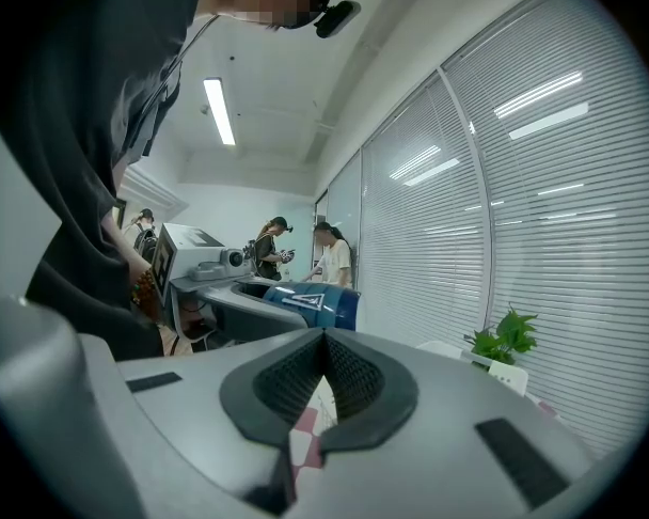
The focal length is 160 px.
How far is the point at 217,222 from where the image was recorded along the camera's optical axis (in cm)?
292.2

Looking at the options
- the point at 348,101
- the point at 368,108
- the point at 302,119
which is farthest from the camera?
the point at 302,119

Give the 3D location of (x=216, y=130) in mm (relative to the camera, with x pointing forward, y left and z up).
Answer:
(2154, 2019, 2337)

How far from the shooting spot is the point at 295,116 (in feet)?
6.757

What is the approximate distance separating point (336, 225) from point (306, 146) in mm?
1829

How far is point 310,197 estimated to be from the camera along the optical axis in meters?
3.408

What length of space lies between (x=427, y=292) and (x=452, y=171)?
641 millimetres

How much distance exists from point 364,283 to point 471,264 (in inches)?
35.82

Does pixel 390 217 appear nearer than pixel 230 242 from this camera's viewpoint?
Yes

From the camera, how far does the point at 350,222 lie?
1.710 m

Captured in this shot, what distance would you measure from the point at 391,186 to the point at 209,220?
337.4 centimetres

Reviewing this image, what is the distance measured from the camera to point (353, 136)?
1.678 m

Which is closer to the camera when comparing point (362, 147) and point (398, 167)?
point (398, 167)

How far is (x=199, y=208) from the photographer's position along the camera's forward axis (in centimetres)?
278.7

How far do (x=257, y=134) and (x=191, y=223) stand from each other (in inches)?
87.01

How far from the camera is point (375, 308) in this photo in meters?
1.213

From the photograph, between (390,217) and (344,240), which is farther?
(344,240)

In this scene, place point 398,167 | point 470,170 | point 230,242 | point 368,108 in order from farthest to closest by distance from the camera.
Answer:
point 230,242 > point 368,108 > point 398,167 > point 470,170

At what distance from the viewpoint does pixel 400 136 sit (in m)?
0.959

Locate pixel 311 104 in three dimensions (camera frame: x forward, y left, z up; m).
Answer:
(1.807, 0.214, 2.286)

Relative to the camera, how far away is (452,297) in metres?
0.625

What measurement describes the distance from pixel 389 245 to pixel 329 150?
243.7 cm

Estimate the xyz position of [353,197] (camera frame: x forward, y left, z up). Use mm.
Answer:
(1658, -316, 675)
